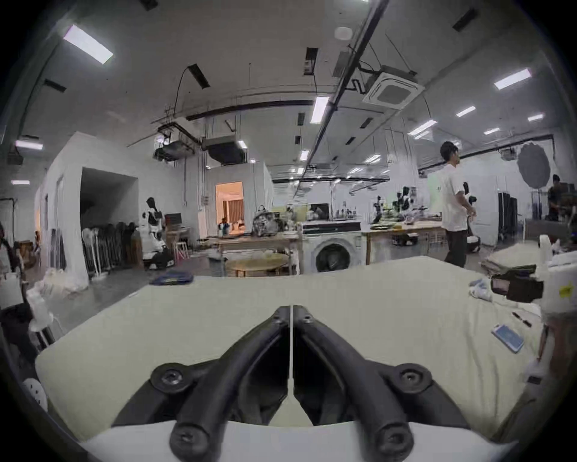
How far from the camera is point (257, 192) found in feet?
21.256

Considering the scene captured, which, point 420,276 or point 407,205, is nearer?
point 420,276

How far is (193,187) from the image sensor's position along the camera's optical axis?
560.1 centimetres

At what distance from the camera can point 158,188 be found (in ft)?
14.548

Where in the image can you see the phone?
(506, 337)

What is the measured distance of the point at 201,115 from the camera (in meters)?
3.328

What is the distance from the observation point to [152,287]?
768 millimetres

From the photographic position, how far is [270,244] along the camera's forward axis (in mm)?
1680

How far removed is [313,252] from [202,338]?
4.186 feet

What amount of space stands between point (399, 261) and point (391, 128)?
730.3 cm

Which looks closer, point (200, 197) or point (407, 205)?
point (407, 205)

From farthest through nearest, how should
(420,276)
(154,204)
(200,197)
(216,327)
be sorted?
1. (200,197)
2. (154,204)
3. (420,276)
4. (216,327)

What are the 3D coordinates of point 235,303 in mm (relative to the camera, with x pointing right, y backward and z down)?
(-243, -707, 325)

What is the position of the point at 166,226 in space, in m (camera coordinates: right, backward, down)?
(-3.887, -4.527, -0.159)

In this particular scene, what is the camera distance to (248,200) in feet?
21.267

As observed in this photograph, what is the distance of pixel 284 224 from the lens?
9.967ft

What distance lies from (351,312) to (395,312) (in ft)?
0.589

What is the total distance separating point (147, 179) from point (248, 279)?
5311 millimetres
